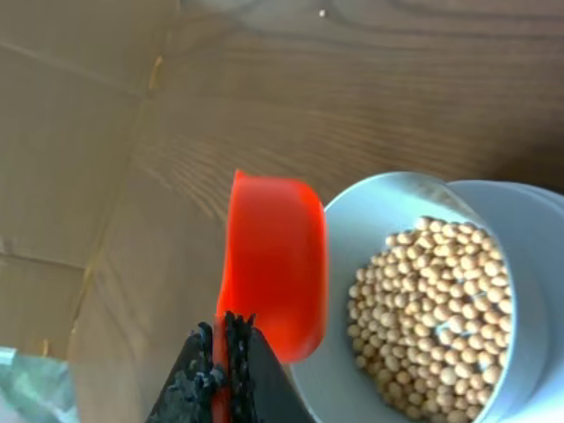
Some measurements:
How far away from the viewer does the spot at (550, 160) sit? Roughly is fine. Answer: 0.25 meters
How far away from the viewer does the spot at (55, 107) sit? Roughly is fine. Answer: 0.81 meters
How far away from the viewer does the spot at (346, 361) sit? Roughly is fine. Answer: 0.24 meters
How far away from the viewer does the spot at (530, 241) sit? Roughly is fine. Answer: 0.20 meters
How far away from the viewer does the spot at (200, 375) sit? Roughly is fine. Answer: 0.08 meters
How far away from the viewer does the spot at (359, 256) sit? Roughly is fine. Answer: 0.26 meters
